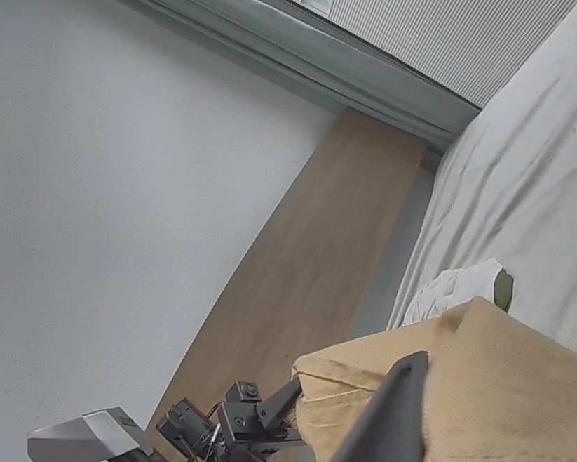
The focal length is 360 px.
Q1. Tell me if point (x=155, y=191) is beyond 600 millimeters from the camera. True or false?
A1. true

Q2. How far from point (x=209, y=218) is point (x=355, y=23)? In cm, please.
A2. Best guess: 91.9 centimeters.

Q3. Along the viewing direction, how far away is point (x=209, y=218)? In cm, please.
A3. Point (x=209, y=218) sits about 129.6 centimeters away.

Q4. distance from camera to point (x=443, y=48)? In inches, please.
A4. 45.1 inches, roughly.

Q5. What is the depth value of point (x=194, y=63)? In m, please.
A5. Somewhere near 1.581 meters.

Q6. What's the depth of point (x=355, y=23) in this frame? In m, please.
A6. 1.297 meters or so.

